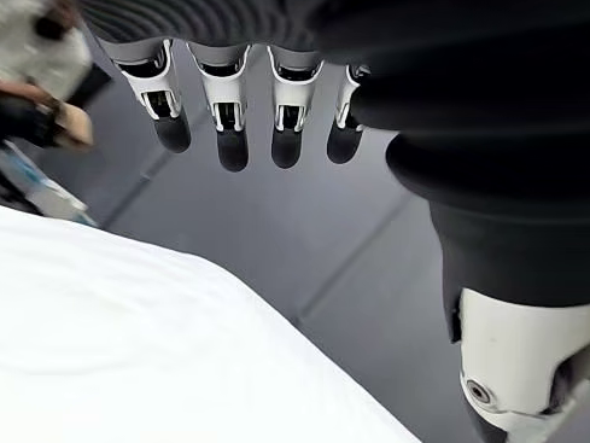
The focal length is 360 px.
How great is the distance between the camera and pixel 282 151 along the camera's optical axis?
0.238 meters

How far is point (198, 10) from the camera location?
0.083 meters

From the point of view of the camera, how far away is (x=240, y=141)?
22.3 centimetres

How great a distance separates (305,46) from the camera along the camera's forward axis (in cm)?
8.9

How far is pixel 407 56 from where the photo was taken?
6.5 centimetres

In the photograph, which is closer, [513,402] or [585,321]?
[585,321]

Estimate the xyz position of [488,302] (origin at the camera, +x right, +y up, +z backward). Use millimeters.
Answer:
(43, -18, -80)

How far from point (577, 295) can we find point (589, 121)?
0.035 metres

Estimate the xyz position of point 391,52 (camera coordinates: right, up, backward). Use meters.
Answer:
(0.018, 0.031, -0.066)

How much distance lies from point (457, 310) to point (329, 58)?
0.219 feet

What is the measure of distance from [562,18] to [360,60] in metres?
0.035

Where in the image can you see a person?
(23, 50)

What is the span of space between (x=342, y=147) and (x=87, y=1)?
0.168 meters

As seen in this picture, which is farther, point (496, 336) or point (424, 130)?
point (496, 336)

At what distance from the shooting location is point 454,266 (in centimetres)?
8.9

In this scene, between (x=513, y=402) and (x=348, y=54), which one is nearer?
(x=348, y=54)

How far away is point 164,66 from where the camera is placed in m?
0.144

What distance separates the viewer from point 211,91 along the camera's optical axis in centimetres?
16.9
